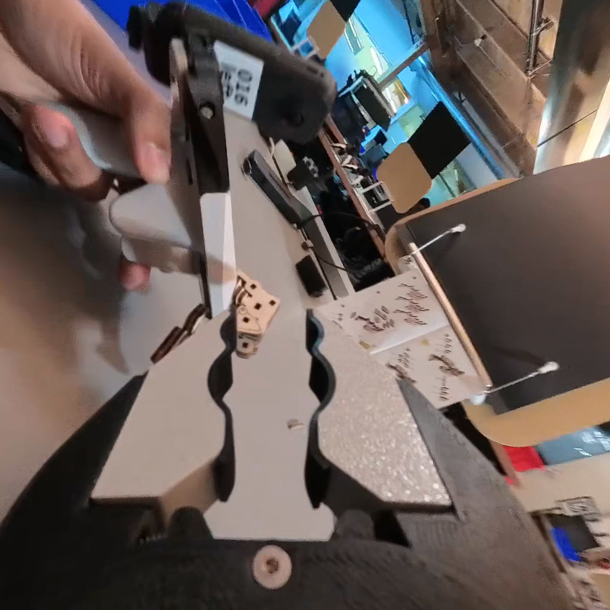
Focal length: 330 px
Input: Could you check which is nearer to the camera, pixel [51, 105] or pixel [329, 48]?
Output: pixel [51, 105]
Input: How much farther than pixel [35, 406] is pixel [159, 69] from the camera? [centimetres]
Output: 8.3
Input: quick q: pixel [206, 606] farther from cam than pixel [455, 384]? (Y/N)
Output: N
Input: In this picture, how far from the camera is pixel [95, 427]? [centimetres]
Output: 7.0
